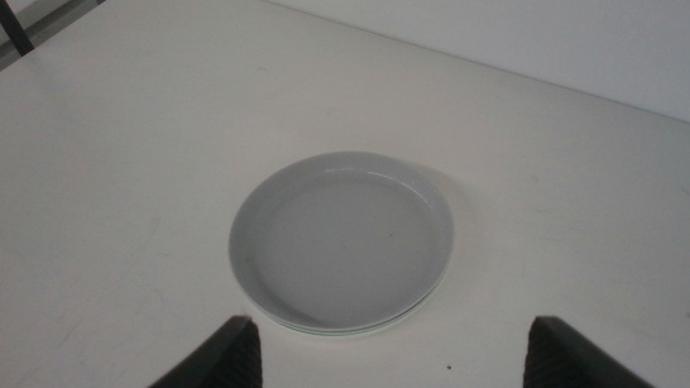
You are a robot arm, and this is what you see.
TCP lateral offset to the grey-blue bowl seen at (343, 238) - Left 1.1 in
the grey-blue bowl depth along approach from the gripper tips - 14.2 in
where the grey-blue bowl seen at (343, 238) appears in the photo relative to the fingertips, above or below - Above
